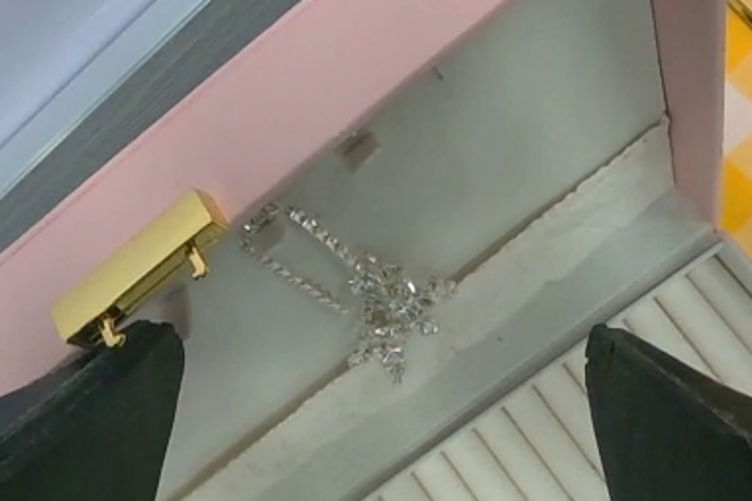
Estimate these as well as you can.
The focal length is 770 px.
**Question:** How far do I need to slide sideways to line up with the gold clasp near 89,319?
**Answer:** Roughly 0.05 metres to the left for the gold clasp near 89,319.

